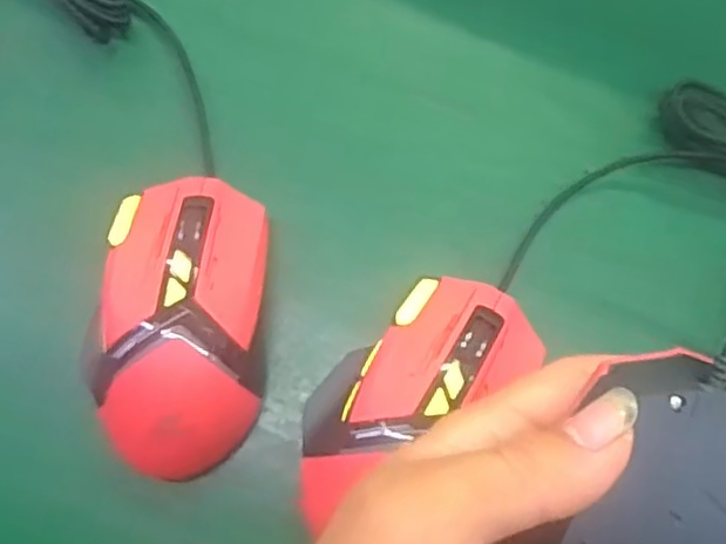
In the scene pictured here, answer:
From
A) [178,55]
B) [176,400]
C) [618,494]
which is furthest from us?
[178,55]

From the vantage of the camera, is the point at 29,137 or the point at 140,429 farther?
the point at 29,137

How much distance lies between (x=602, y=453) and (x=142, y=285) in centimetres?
18.8

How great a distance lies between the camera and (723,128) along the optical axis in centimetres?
33.7

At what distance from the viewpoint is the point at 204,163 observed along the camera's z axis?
351 millimetres

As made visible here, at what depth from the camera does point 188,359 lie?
0.291 m

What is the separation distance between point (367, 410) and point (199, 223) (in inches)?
4.09

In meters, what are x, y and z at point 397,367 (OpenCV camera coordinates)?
(0.013, 0.036, 0.292)

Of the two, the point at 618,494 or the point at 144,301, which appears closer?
the point at 618,494

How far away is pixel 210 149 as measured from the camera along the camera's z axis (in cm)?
35.0

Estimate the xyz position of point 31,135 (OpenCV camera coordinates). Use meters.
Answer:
(-0.158, -0.065, 0.364)

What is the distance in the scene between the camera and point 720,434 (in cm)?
19.9

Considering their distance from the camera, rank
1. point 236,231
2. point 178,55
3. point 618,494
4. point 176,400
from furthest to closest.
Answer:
point 178,55 > point 236,231 > point 176,400 > point 618,494

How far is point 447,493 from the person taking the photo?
0.576 feet

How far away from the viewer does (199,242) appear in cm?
31.0

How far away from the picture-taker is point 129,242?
31.0 centimetres

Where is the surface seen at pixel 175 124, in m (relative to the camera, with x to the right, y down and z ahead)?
(-0.088, -0.069, 0.358)

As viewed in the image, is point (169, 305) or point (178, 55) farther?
point (178, 55)

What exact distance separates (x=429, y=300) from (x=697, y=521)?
134mm

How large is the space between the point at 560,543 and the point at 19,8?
1.123 feet

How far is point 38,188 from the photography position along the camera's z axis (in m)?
0.360

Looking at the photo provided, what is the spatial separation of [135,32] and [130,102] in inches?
1.29

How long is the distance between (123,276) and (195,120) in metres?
0.091
